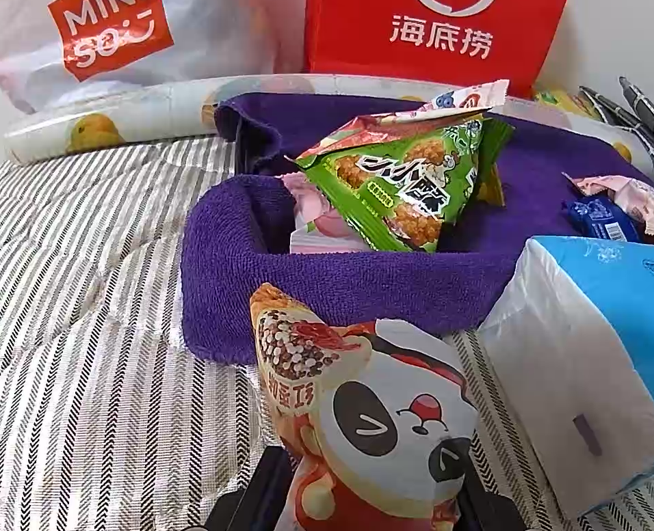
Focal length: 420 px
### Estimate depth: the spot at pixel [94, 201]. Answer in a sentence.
Relative to the camera, the spot at pixel [94, 201] sits at a depth of 23.9 centimeters.

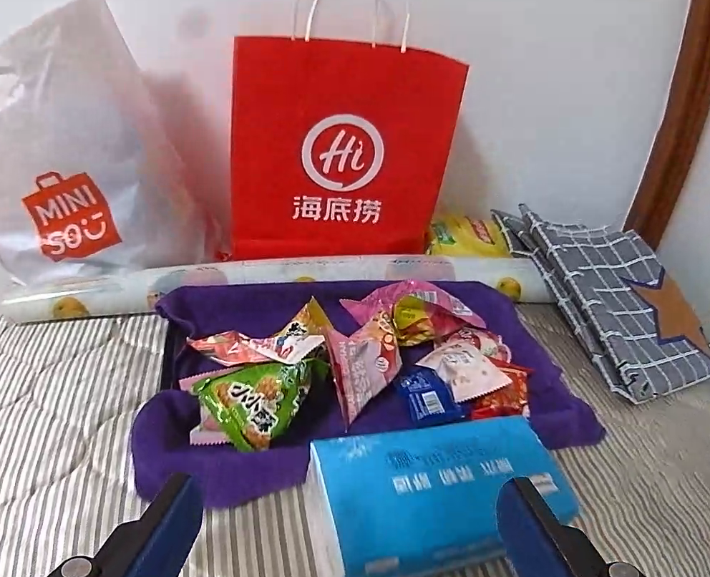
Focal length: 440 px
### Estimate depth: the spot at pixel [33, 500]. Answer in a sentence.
Relative to the camera, the spot at pixel [33, 500] sits at a depth of 22.5 centimeters.

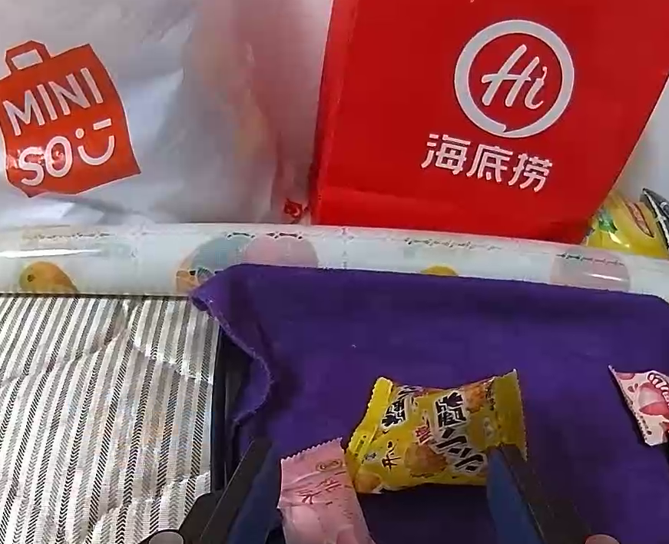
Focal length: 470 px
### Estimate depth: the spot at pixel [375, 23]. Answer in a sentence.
Relative to the camera, the spot at pixel [375, 23] sits at a depth of 25.3 centimeters.

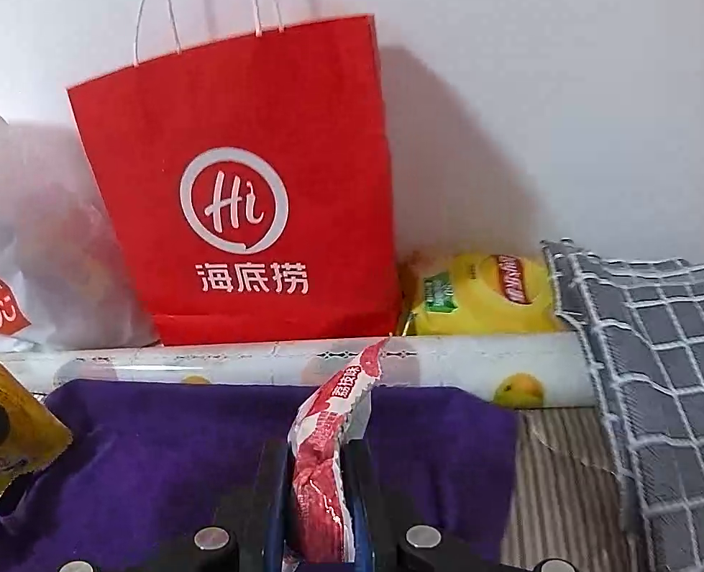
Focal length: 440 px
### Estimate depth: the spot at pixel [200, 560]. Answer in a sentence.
Relative to the camera, the spot at pixel [200, 560] sits at a depth of 6.5 centimeters.

